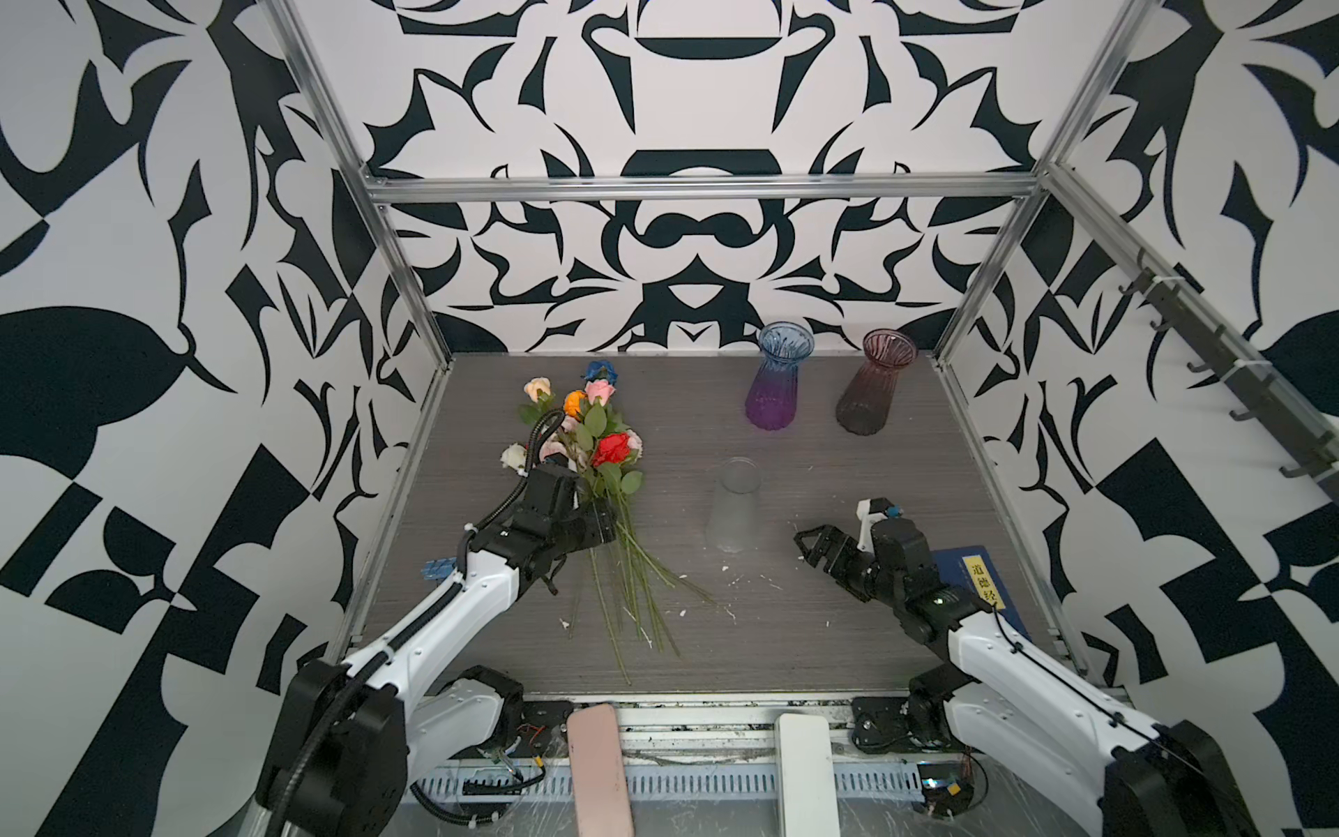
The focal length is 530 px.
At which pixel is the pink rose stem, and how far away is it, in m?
(598, 391), 1.041 m
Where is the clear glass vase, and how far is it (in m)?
(732, 526), 0.954 m
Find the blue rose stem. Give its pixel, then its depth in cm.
(597, 370), 110.8 cm
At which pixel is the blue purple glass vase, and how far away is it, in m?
(773, 388), 1.105 m
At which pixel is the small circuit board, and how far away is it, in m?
(946, 788), 0.717 m
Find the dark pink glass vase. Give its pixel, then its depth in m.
(865, 405), 1.050 m
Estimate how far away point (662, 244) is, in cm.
107.3
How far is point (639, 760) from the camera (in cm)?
73.1
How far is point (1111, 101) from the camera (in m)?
0.816
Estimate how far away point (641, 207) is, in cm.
101.5
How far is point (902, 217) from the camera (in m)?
1.032
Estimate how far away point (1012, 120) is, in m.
0.890
